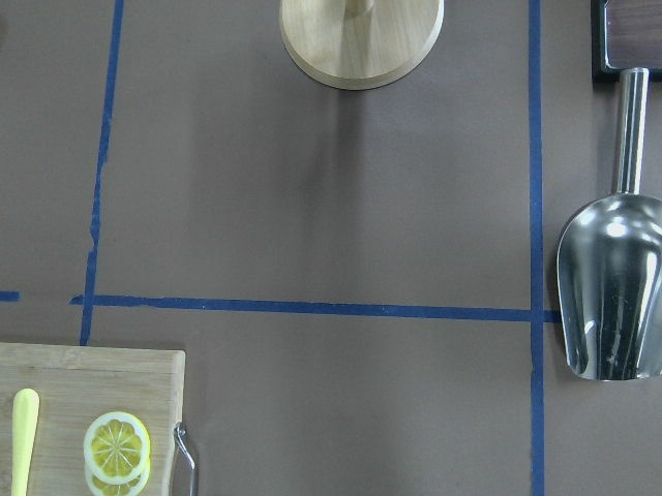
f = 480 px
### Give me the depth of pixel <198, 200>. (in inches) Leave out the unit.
17.6

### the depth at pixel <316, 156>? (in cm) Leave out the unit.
43.8

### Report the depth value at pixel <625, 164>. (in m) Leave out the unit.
0.357

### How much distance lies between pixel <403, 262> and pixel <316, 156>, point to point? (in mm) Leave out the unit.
126

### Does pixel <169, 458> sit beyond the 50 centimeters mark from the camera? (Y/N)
N.

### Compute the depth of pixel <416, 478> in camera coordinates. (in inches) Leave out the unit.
15.5

